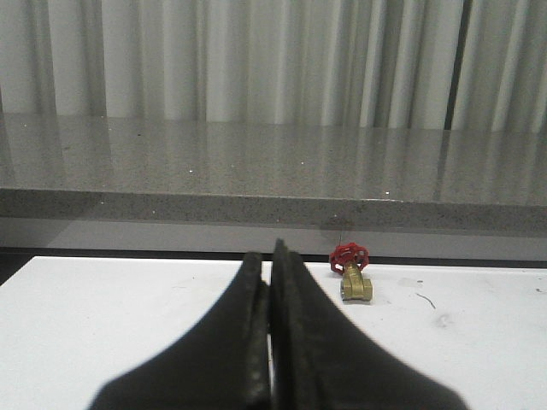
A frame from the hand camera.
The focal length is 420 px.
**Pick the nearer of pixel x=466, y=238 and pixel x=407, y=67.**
pixel x=466, y=238

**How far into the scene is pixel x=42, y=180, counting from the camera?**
59.3 centimeters

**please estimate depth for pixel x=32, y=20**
111.1 centimeters

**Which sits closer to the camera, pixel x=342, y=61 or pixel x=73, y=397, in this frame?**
pixel x=73, y=397

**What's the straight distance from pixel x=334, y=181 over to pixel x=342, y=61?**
60.9 centimeters

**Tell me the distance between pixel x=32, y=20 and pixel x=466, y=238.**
115.9 centimeters

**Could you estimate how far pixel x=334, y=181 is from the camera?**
64.1 centimeters

